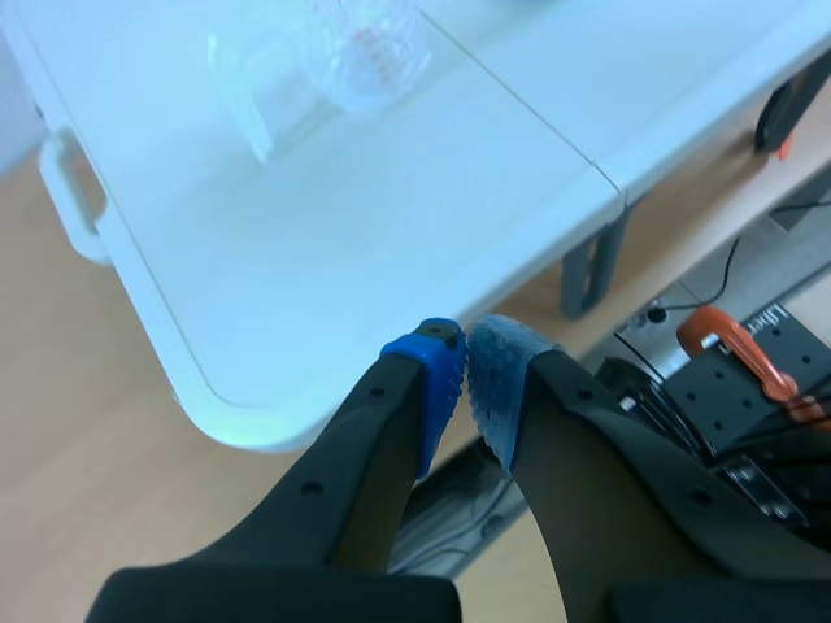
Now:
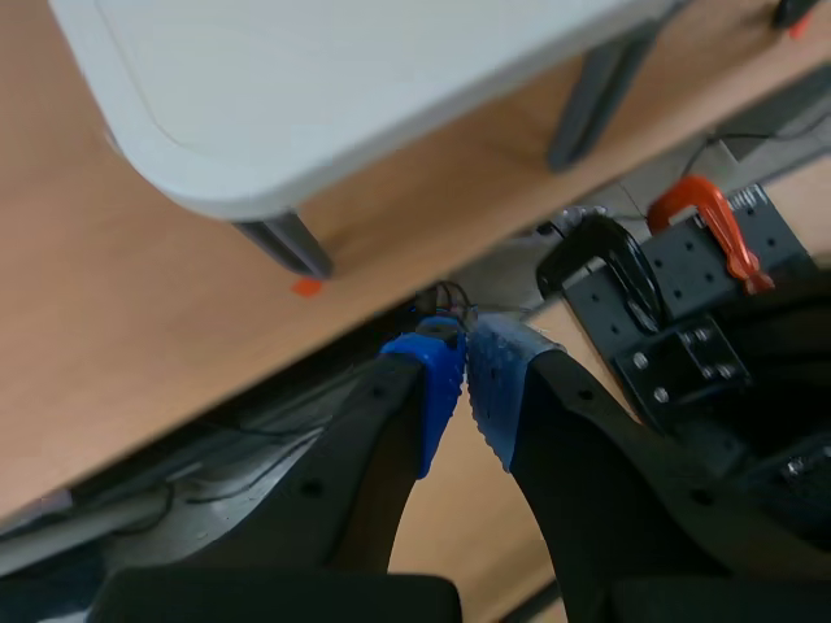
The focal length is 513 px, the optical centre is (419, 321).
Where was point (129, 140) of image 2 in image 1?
[193, 401]
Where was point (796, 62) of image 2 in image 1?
[789, 178]
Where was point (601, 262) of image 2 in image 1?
[632, 403]
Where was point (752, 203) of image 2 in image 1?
[775, 322]
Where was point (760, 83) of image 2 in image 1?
[758, 203]
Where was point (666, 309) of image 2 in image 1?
[706, 446]
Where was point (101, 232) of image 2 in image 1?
[185, 429]
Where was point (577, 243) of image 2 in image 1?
[608, 382]
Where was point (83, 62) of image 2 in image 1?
[158, 341]
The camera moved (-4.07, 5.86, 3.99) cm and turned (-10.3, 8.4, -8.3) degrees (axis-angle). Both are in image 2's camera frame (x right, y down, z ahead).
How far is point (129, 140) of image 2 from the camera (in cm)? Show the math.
Match in image 1: (193, 401)
Lens distortion: small
Corrected for the turn = (193, 401) rotated by (10.3, -8.4, 8.3) degrees = (95, 269)
Disparity in y = 269 − 140 = 129 px
Pixels from centre = 269 − 321 = -52 px
Depth = (focal length × move down − pixels from centre × move ahead) / disparity = (513 × 5.86 − (-52) × 3.99) / 129 = (3006.18 − (-207.48)) / 129 = 3213.66 / 129 = 24.9 cm
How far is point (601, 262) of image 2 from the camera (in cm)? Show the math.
Match in image 1: (632, 403)
Lens distortion: small
Corrected for the turn = (632, 403) rotated by (10.3, -8.4, 8.3) degrees = (539, 331)
Disparity in y = 331 − 262 = 69 px
Pixels from centre = 331 − 321 = 10 px
Depth = (focal length × move down − pixels from centre × move ahead) / disparity = (513 × 5.86 − 10 × 3.99) / 69 = (3006.18 − 39.9) / 69 = 2966.28 / 69 = 43.0 cm
